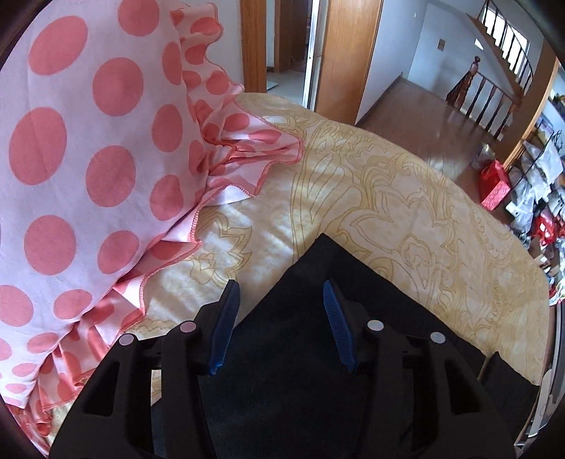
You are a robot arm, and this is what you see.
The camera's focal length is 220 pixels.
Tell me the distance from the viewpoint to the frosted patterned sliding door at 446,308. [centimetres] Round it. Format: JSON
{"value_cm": null}

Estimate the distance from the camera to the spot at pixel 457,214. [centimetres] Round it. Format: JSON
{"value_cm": 17}

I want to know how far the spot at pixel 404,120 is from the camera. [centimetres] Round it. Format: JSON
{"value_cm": 164}

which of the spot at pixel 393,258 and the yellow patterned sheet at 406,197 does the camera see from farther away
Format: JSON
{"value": "yellow patterned sheet at 406,197"}

